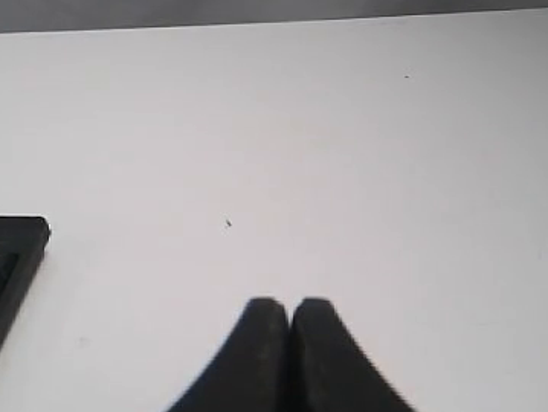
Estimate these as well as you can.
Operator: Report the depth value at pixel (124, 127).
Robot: 52.6 cm
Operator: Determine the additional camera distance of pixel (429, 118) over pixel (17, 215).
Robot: 7.9 cm
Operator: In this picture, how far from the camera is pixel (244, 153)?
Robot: 49.4 cm
